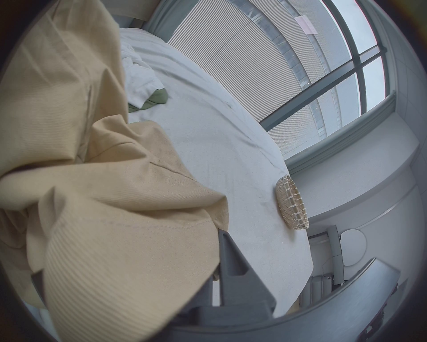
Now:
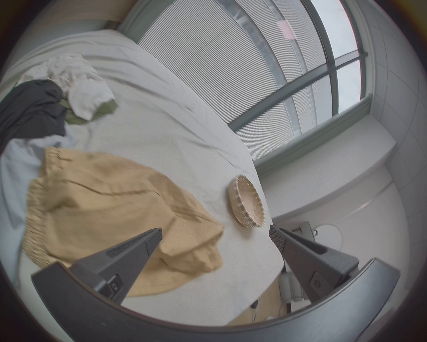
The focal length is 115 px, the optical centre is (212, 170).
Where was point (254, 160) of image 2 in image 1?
[284, 162]
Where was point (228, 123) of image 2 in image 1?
[259, 123]
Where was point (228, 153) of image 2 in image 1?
[267, 152]
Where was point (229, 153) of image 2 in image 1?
[268, 153]
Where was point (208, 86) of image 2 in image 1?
[239, 84]
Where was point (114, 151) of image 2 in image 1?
[177, 145]
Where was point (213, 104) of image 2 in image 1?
[245, 102]
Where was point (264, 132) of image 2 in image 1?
[295, 131]
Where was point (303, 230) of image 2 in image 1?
[330, 234]
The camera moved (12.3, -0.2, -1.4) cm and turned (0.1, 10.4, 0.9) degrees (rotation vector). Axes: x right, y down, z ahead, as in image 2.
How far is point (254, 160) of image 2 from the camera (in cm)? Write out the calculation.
Match in image 1: (284, 162)
Lens distortion: too large to triangulate
Estimated depth ≈ 180.6 cm
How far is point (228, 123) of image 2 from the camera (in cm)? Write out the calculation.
Match in image 1: (259, 123)
Lens distortion: too large to triangulate
Estimated depth ≈ 141.1 cm
